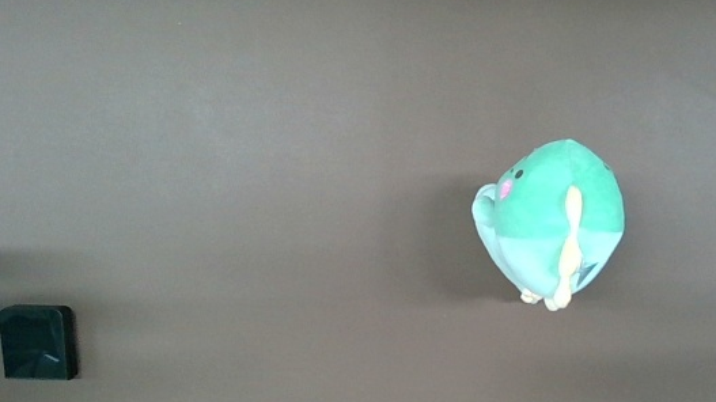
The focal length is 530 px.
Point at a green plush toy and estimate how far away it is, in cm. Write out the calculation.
Position in the image: (550, 219)
Endpoints: (516, 164), (595, 276)
Apparent span = √((595 − 516)² + (276 − 164)²) = 137 px
True span ≈ 10.7 cm
Distance = focal length × true span / apparent span = 530 × 10.7 / 137 = 41.4 cm
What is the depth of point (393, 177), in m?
0.567
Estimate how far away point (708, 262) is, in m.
0.571
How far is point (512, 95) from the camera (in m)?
0.553
